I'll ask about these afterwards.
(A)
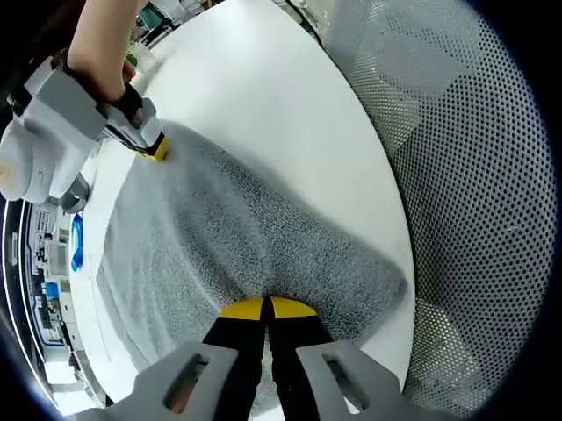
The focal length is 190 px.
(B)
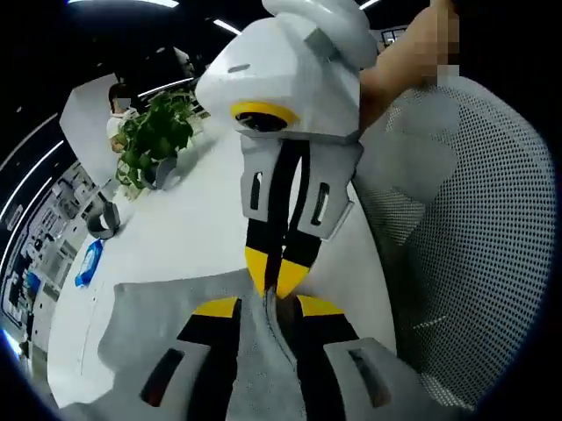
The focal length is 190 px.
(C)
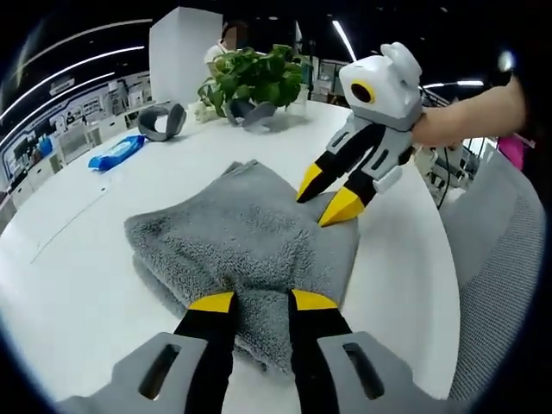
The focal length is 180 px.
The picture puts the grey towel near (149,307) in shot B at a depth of 214mm.
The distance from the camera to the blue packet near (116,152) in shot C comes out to 340mm.
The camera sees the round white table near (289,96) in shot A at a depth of 155mm.
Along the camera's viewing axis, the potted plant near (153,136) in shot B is 477mm out.
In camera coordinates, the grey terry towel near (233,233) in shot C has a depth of 146mm.
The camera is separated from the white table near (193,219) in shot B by 340mm.
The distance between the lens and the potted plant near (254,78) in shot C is 450mm.
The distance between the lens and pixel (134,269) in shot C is 139mm.
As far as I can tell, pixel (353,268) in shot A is 103mm from the camera.
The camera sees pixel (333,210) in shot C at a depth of 166mm.
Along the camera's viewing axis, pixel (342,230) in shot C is 170mm out.
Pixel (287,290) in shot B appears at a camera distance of 132mm.
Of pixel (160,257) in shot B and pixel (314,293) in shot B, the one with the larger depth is pixel (160,257) in shot B.
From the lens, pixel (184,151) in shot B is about 777mm away.
